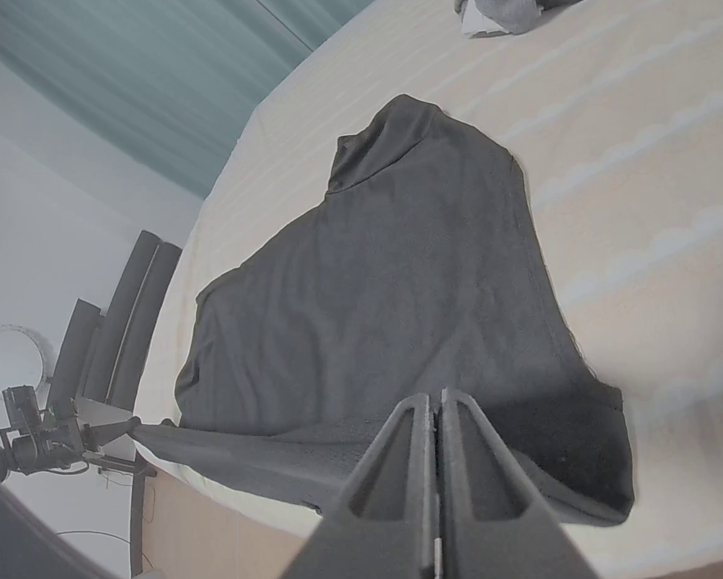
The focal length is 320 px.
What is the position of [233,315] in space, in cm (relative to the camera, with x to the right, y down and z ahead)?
(-19.4, 4.2, 48.6)

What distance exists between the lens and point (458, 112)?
0.294 m

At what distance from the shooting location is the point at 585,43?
196mm

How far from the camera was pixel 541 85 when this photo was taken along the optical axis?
22.2 centimetres

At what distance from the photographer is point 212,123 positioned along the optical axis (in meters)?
1.862

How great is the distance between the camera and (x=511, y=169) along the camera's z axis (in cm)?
20.9

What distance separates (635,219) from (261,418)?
359 millimetres

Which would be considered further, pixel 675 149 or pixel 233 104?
pixel 233 104

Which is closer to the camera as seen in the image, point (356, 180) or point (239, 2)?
point (356, 180)

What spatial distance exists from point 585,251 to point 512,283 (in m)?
0.050

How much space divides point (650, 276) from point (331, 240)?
304mm

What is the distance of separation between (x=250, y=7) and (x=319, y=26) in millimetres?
364

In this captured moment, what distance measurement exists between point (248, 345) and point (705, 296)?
0.441m

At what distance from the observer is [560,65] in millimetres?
212

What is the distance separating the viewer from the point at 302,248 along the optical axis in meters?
0.405

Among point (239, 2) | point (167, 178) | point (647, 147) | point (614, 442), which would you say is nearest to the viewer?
point (614, 442)

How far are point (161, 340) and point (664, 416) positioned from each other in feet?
3.234

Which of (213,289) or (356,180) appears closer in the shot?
(356,180)

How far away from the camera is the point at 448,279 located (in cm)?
22.6

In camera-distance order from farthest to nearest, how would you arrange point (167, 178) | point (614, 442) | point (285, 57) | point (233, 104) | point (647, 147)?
point (167, 178) → point (233, 104) → point (285, 57) → point (647, 147) → point (614, 442)

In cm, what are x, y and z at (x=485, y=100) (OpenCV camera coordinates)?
(12.1, -18.9, 27.0)

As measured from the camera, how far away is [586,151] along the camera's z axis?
176mm

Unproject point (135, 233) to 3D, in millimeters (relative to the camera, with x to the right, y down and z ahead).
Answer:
(-1647, -335, 2114)
